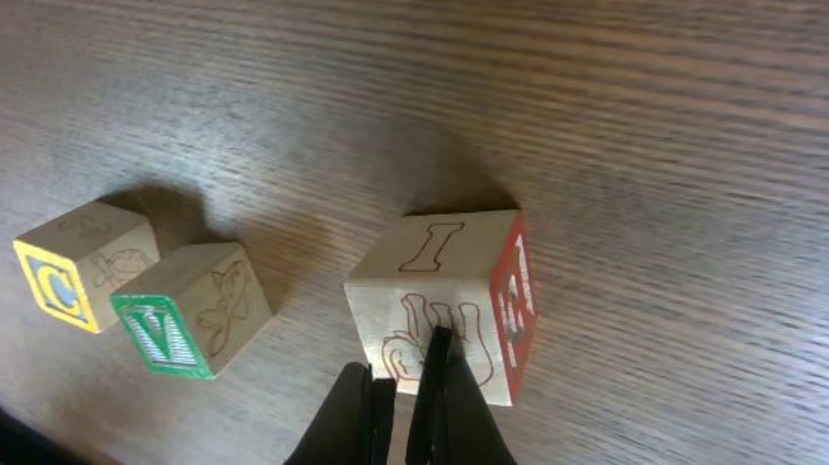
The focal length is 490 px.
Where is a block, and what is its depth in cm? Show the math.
Position in the image: (89, 249)
Edges: (33, 296), (155, 238)
Apparent size = √((155 − 33)² + (296 − 238)²) = 135 px
True size ≈ 4.4 cm
Distance from the camera = focal length × true size / apparent size = 490 × 4.4 / 135 = 16.0 cm
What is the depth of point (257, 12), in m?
0.115
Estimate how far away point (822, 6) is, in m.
0.073
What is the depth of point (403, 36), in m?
0.103
